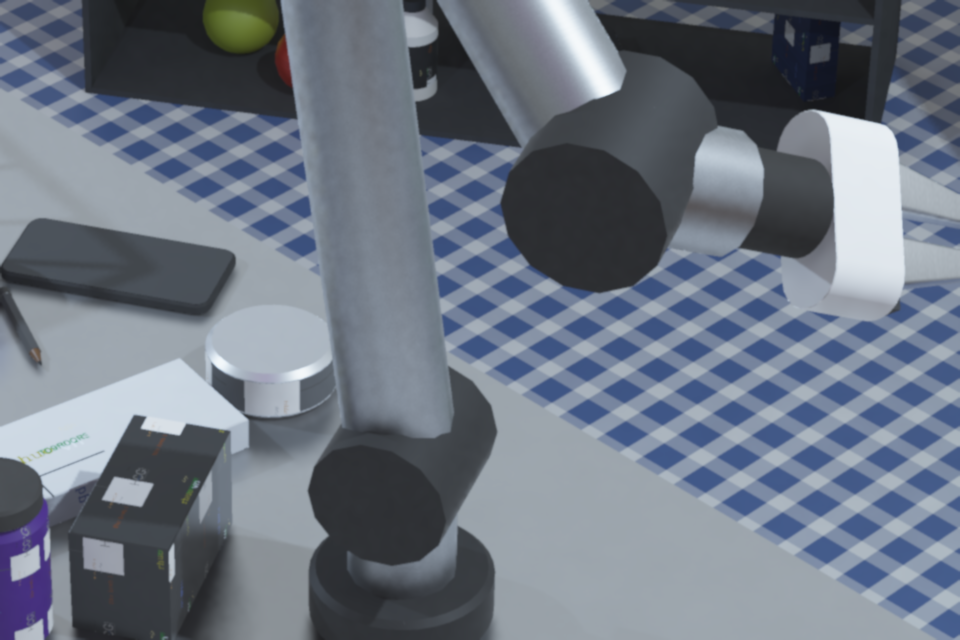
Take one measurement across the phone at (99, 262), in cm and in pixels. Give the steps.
Real span ≈ 14.9 cm
Edges: (12, 247), (224, 284)
Apparent span = sqrt((224 - 12)^2 + (284 - 247)^2) = 215 px
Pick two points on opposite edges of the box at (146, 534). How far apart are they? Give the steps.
Real span ≈ 14.2 cm
Edges: (99, 631), (200, 426)
Apparent span = sqrt((200 - 99)^2 + (631 - 426)^2) = 229 px
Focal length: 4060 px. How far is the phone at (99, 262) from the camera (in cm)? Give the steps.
Distance = focal length * real span / apparent span = 4060 * 14.9 / 215 = 281.4 cm
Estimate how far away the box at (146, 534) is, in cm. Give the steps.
Distance = focal length * real span / apparent span = 4060 * 14.2 / 229 = 251.8 cm
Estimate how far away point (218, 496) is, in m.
2.46
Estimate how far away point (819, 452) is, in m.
3.89
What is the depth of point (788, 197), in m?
2.03
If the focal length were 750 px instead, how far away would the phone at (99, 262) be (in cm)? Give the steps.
Distance = focal length * real span / apparent span = 750 * 14.9 / 215 = 52.0 cm
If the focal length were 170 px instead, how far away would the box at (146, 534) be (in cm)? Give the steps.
Distance = focal length * real span / apparent span = 170 * 14.2 / 229 = 10.5 cm
